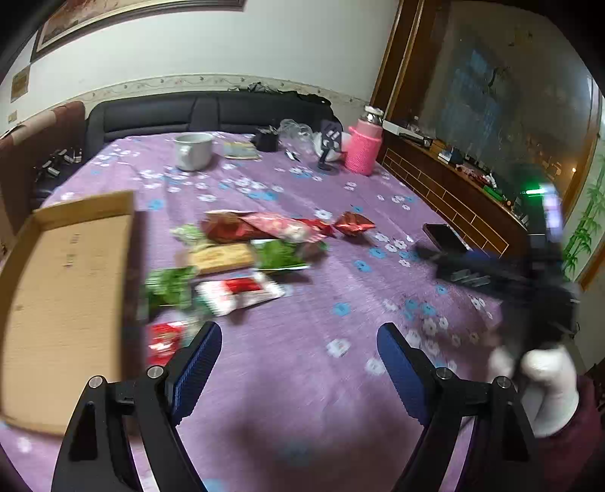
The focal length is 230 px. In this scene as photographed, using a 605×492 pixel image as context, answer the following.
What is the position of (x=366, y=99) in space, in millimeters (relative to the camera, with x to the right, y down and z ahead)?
(580, -1382, 1577)

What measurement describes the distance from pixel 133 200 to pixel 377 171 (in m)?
0.652

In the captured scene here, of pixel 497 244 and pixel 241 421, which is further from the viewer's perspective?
pixel 497 244

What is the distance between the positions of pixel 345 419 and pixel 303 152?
63.8 cm

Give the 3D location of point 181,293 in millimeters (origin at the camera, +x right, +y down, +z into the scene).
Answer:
(-107, 29, 191)

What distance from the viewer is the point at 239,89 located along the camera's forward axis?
1.263 m

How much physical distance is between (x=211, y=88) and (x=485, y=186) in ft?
5.879

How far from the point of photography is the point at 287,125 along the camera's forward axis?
1.090 m

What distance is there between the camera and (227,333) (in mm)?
194

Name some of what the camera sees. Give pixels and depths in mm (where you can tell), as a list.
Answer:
- bench (151,115): 1021 mm
- open cardboard box (64,287)
- dark phone (444,236): 433 mm
- pink bottle (362,150): 542 mm
- metal mug (193,151): 366 mm

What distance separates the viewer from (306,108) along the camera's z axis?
1375 millimetres

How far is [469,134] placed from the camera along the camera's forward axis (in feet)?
3.029

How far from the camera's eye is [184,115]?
1113 mm

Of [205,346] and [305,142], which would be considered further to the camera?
[305,142]

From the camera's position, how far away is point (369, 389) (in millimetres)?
182

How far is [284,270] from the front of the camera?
0.268 m

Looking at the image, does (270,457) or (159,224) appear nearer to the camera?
(270,457)

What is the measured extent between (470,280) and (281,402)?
17.4cm
